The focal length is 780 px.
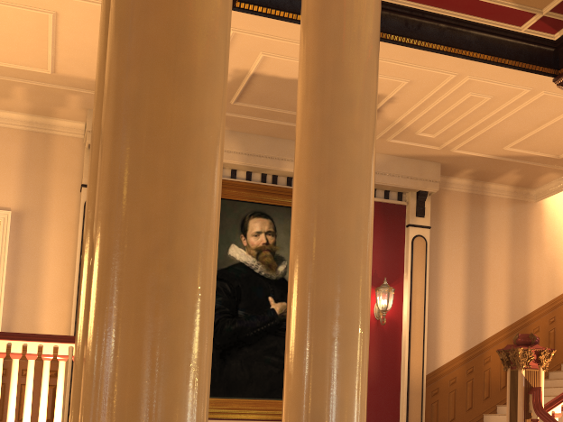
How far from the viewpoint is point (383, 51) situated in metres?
8.92

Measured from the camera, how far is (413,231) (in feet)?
40.4

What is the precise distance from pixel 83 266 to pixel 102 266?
2.91 feet

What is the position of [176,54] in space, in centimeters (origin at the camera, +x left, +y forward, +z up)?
(29, 228, 42)

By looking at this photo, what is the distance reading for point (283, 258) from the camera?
1168cm

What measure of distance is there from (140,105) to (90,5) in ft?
21.5

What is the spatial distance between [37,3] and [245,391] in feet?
18.5

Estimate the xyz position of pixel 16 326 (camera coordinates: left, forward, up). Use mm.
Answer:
(3500, 10677, -1561)

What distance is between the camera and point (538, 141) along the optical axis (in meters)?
11.2

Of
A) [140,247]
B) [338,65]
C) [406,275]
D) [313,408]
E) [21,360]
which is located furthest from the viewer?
[406,275]

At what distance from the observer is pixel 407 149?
38.9 feet

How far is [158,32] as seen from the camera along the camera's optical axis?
2.28 m

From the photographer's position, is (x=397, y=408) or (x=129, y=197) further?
(x=397, y=408)

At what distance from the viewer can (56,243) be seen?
11084 millimetres

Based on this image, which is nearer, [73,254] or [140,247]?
[140,247]

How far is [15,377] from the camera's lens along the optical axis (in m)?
6.97

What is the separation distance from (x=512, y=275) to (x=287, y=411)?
10.7m

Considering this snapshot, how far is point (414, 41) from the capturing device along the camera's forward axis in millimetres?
7849

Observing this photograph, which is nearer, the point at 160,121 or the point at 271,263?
the point at 160,121

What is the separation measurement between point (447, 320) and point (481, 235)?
1.59 m

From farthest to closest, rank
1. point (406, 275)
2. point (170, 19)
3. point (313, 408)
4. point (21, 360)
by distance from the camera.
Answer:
point (406, 275), point (21, 360), point (313, 408), point (170, 19)

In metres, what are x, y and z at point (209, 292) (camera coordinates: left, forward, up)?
(0.20, 2.21, -0.23)

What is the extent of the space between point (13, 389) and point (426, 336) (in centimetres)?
682
